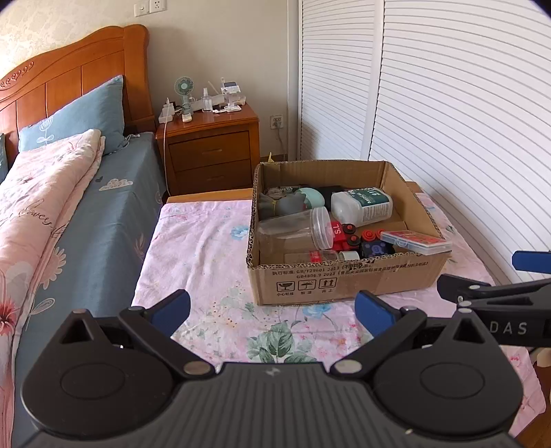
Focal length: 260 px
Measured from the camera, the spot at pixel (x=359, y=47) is 709mm away.
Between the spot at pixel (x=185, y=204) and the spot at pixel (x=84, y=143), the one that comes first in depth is the spot at pixel (x=185, y=204).
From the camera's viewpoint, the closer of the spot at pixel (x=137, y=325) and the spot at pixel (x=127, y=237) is the spot at pixel (x=137, y=325).
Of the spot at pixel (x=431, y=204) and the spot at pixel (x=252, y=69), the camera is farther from the spot at pixel (x=252, y=69).
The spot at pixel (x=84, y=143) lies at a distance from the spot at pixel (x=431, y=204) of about 1162mm.
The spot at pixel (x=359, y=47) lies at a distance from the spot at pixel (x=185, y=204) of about 805mm.
